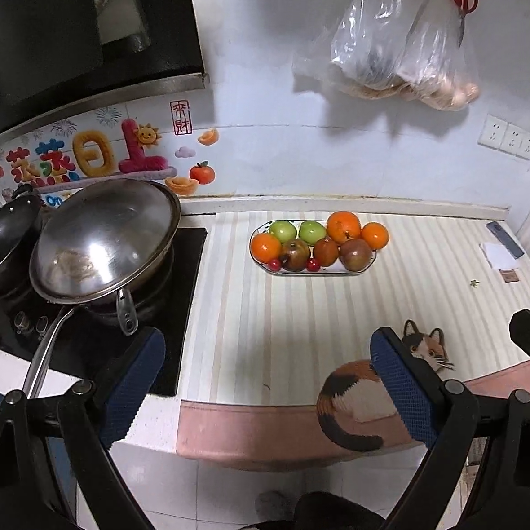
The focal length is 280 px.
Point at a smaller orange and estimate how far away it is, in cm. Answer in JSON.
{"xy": [374, 235], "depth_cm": 54.2}
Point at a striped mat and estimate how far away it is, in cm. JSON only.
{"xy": [309, 319], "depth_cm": 49.1}
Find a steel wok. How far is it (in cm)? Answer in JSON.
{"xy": [102, 239], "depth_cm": 37.8}
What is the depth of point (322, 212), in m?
0.695
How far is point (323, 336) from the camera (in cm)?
46.7
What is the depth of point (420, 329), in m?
0.464
